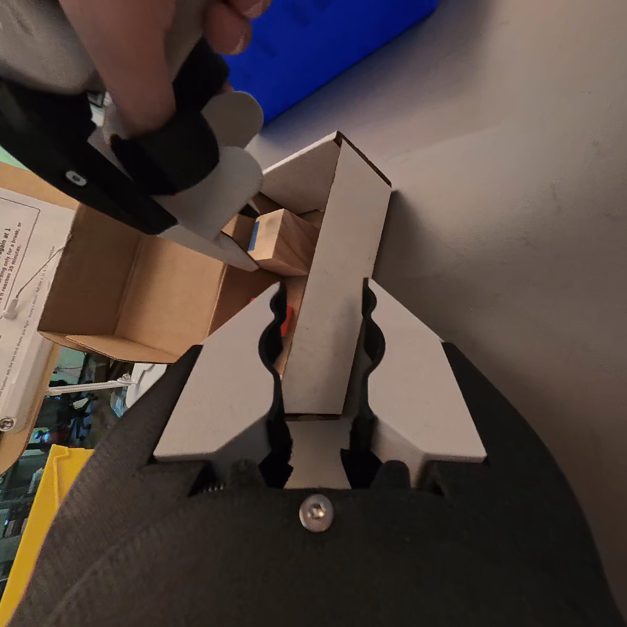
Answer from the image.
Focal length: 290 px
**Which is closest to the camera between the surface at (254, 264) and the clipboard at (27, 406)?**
surface at (254, 264)

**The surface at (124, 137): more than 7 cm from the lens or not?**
yes

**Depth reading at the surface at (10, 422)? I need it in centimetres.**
31.6

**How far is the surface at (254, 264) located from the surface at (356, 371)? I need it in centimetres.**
9.3

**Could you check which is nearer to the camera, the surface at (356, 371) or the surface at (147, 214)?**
surface at (147, 214)

